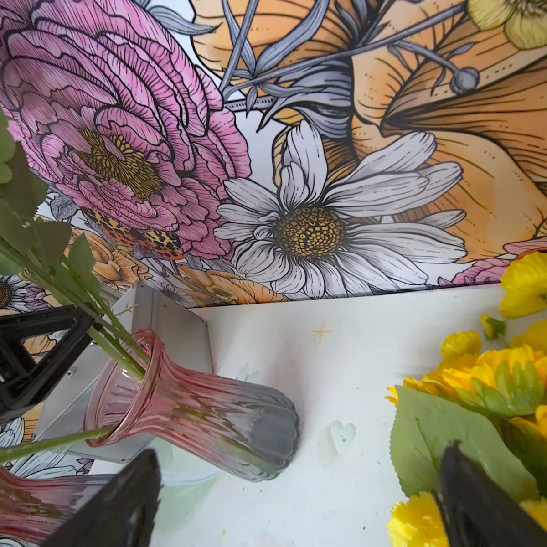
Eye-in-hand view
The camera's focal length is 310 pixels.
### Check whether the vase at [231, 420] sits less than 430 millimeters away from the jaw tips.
yes

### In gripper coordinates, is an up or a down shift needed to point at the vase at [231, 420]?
down

